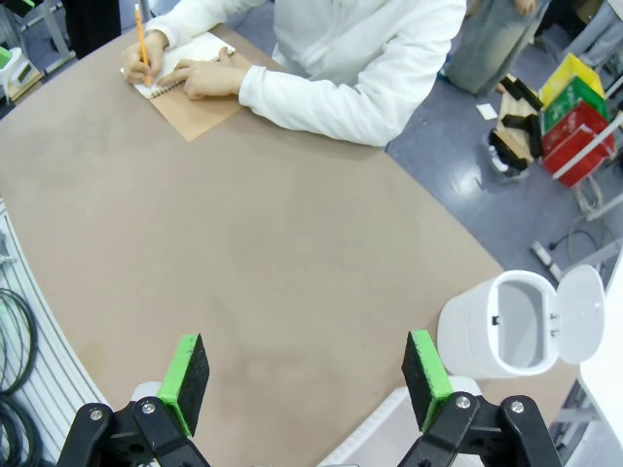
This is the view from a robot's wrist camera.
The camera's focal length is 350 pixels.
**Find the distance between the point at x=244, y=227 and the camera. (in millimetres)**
518

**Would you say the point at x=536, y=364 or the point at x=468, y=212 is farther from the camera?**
point at x=468, y=212

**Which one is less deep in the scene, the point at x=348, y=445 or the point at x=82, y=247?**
point at x=348, y=445

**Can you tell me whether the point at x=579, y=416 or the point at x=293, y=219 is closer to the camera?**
point at x=293, y=219

